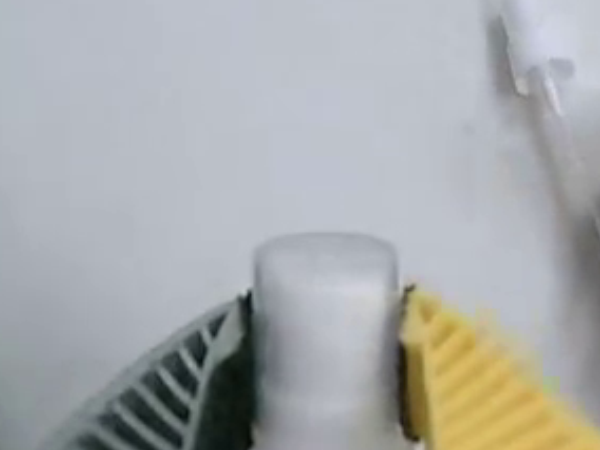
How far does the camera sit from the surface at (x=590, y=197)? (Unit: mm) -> 361 mm
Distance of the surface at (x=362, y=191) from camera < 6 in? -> no
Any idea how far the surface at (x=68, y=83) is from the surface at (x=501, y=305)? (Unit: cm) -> 24 cm
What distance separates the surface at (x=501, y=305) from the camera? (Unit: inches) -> 14 in
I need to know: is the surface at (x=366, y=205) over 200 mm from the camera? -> yes
